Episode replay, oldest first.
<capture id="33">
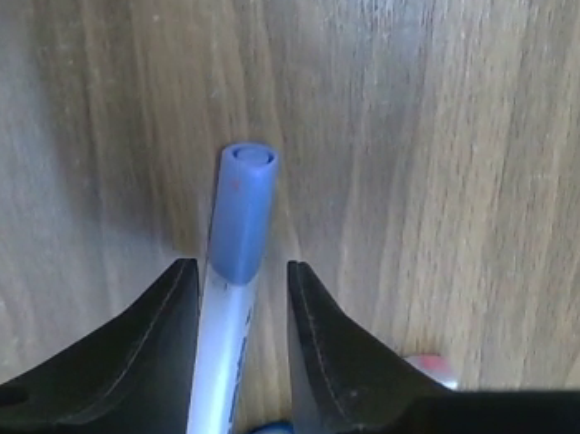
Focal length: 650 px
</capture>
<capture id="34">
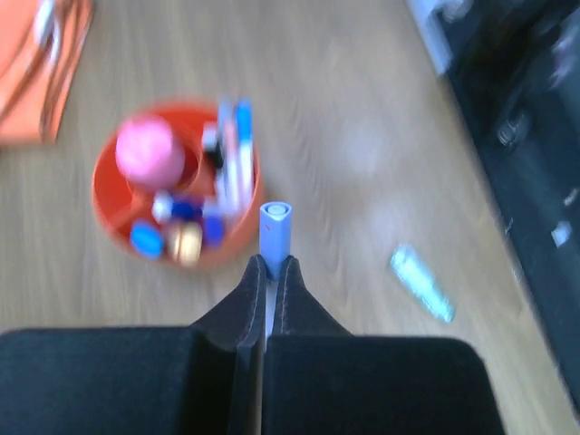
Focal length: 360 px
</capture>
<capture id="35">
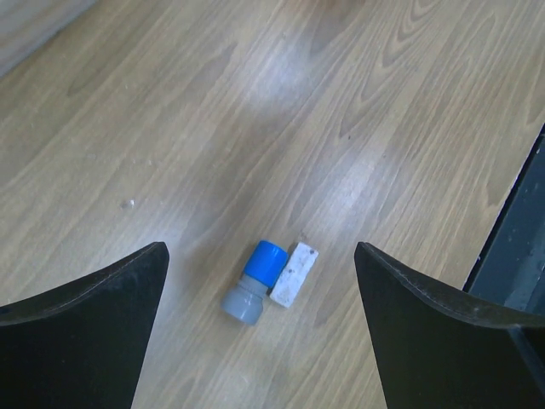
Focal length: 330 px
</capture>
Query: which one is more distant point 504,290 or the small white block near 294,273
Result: Point 504,290
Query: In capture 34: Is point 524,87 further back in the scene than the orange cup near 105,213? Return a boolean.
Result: True
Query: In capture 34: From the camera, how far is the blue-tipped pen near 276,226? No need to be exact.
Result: 13 centimetres
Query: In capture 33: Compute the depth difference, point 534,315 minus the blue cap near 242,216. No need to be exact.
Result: 5 centimetres
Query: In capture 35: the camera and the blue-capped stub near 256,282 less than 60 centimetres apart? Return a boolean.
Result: True
